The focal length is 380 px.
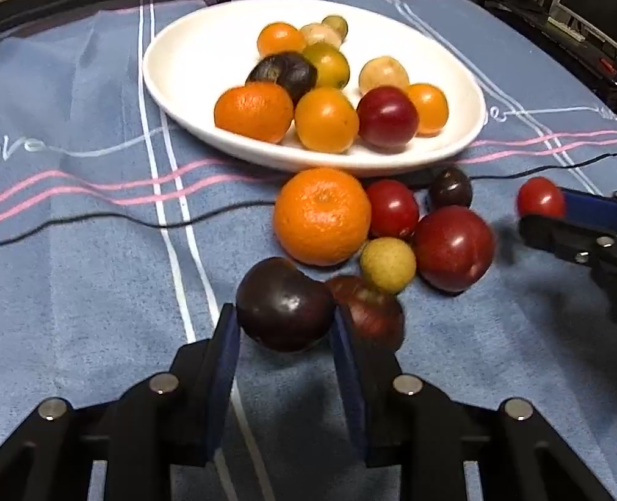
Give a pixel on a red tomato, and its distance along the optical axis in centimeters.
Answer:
(390, 209), 17.9 centimeters

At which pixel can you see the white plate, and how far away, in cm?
(186, 74), 24.6 cm

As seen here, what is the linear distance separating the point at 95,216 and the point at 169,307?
0.209 ft

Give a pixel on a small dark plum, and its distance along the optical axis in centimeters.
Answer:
(450, 188), 19.5 centimeters

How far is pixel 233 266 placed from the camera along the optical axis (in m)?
0.18

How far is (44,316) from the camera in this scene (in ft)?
0.46

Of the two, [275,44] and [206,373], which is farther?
[275,44]

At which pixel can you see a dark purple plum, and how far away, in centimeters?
(284, 303), 11.1 centimeters

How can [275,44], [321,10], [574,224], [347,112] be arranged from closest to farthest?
[574,224], [347,112], [275,44], [321,10]

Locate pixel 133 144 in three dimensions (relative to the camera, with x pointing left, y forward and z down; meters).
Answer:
(0.111, 0.213, -0.066)

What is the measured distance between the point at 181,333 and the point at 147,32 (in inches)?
12.65

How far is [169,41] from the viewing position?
244mm

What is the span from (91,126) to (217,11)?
0.16 metres

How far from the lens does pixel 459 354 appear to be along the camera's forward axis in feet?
0.54

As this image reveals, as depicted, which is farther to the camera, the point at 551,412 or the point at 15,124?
the point at 15,124

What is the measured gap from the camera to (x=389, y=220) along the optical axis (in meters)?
0.18

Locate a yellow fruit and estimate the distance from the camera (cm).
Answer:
[387, 265], 16.7 cm

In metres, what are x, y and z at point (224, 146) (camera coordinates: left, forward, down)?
(0.043, 0.184, -0.053)

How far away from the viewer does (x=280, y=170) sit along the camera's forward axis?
0.21 metres

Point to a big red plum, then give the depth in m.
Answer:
(453,247), 0.160 m

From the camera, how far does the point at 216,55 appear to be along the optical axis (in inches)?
10.69

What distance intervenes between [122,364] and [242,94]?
5.74 inches

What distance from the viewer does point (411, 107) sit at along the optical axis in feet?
0.68
